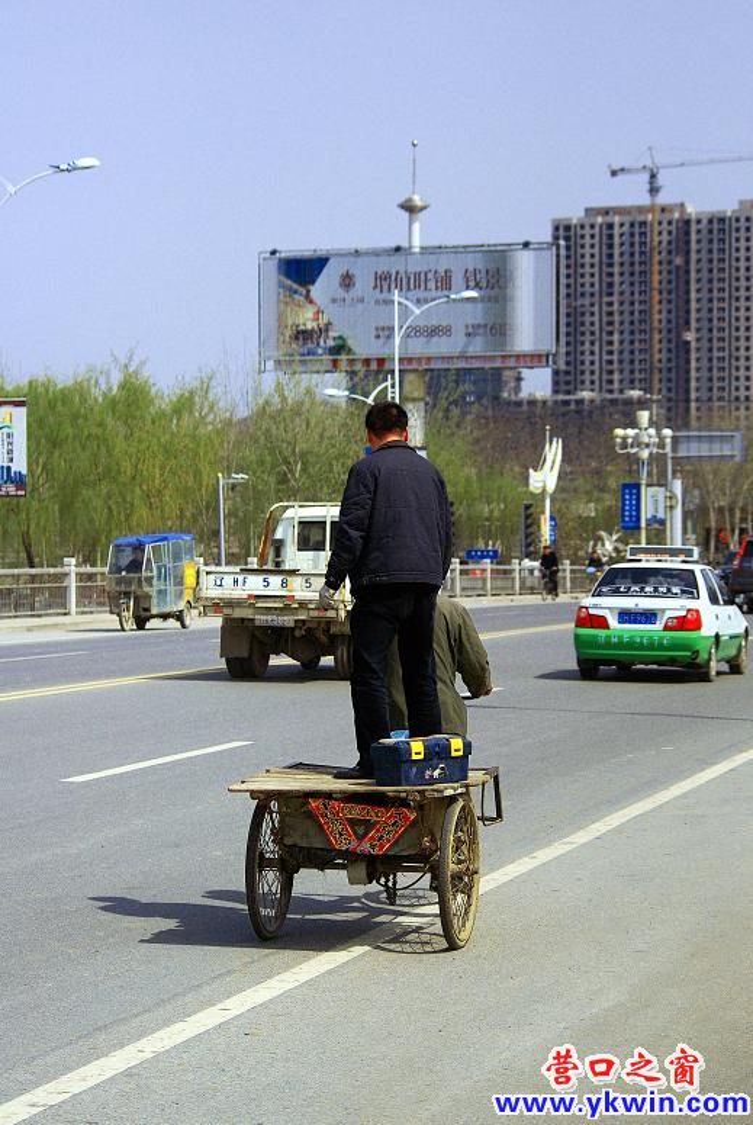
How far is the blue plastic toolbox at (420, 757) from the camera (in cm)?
742.2
